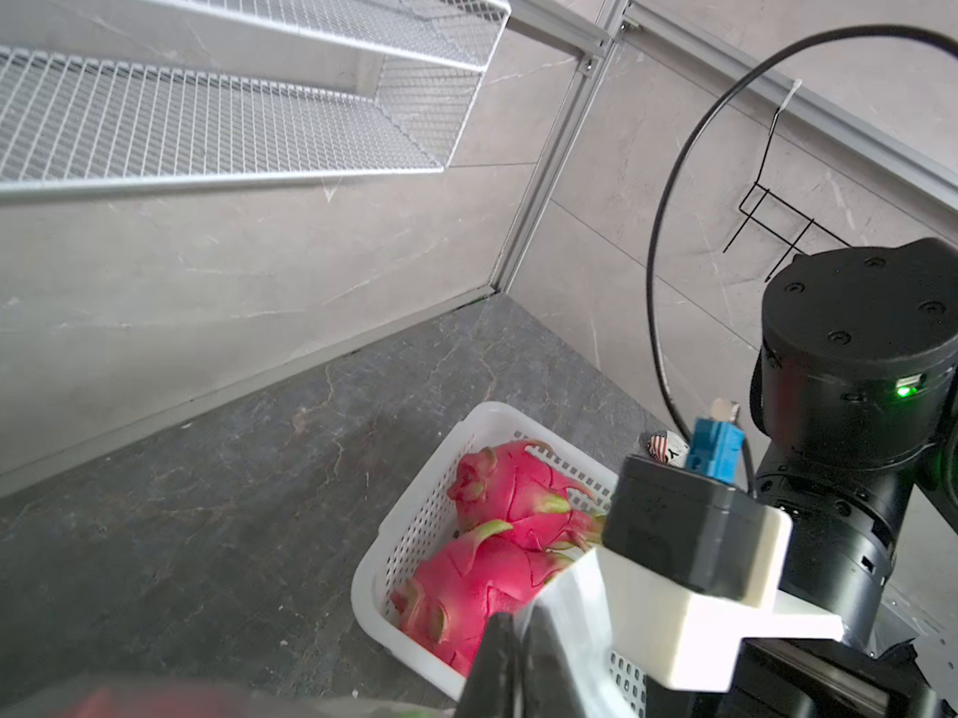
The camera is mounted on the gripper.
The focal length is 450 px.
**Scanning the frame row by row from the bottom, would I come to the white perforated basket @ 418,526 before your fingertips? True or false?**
False.

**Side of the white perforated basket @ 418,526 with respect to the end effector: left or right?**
The white perforated basket @ 418,526 is positioned to the gripper's left.

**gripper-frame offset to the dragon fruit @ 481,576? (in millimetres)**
The fingertips will meet the dragon fruit @ 481,576 after a gripper-frame move of 28 mm to the left, 196 mm down and 188 mm forward.

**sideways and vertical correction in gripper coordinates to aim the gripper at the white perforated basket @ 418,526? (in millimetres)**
In the gripper's own frame, pointing the fingers straight at the white perforated basket @ 418,526 calls for a shift of 83 mm to the left and 184 mm down.

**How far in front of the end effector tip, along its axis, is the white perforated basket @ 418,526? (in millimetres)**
Projected onto the approach axis, the distance from the fingertips to the white perforated basket @ 418,526 comes to 227 mm.

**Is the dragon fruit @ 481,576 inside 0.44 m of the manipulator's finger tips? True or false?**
True.

